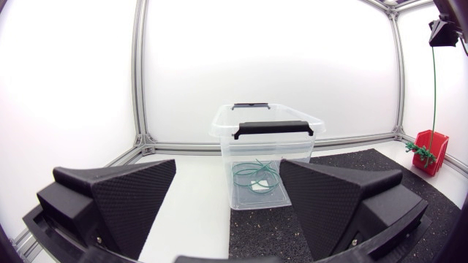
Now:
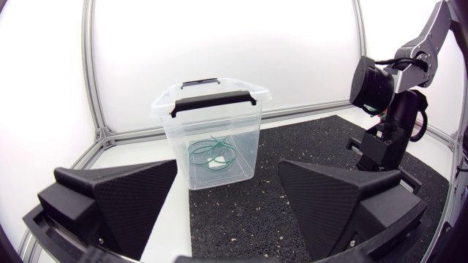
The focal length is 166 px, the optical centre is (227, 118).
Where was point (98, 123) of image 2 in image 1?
[140, 129]
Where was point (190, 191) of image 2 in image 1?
[232, 210]
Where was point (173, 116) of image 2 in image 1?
[236, 138]
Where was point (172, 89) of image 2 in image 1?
[223, 109]
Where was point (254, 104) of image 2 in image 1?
[311, 134]
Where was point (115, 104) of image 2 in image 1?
[160, 114]
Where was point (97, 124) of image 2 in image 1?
[139, 130]
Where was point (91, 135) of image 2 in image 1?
[131, 140]
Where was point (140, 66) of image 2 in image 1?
[191, 81]
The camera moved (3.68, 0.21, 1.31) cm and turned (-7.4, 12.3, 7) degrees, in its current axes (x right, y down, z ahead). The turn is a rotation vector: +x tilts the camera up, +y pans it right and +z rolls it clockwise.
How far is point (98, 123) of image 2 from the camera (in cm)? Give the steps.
In image 1: (140, 129)
Lens distortion: too large to triangulate
Estimated depth ≈ 51.3 cm
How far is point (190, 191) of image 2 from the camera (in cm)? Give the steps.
In image 1: (232, 210)
Lens distortion: too large to triangulate
Estimated depth ≈ 29.6 cm
